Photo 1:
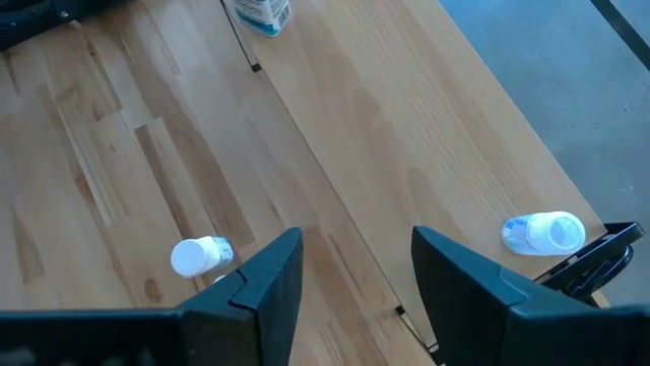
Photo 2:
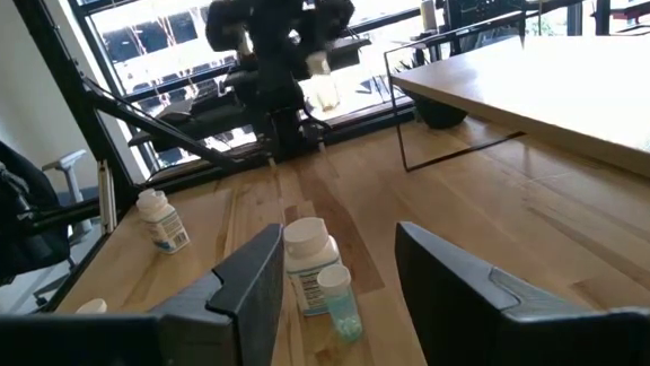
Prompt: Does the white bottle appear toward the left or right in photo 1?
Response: right

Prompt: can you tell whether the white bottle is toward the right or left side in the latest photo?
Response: left

